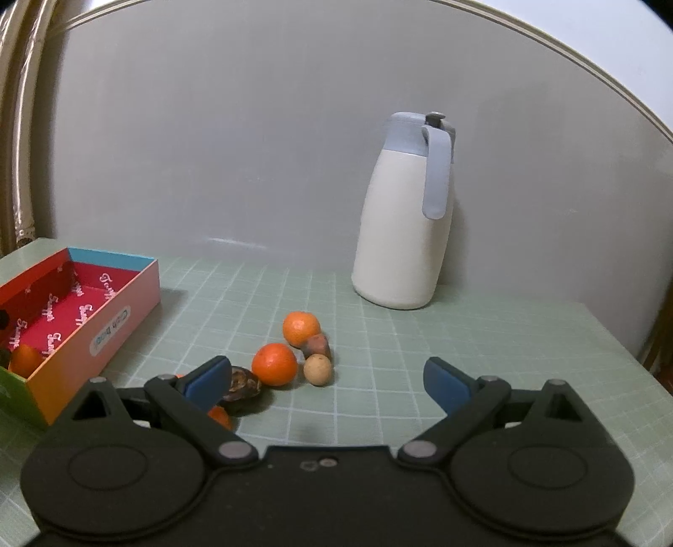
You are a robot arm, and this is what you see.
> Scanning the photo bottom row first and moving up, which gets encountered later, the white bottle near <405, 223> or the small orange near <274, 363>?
the white bottle
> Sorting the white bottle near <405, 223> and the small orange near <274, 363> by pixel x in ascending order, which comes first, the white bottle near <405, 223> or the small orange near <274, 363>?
the small orange
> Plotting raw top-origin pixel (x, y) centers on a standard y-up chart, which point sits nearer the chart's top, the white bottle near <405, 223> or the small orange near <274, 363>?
the small orange
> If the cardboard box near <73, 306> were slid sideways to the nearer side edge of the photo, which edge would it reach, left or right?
left
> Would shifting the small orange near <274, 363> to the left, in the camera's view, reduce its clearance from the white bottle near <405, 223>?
no
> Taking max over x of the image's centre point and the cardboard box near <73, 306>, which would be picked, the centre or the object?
the centre
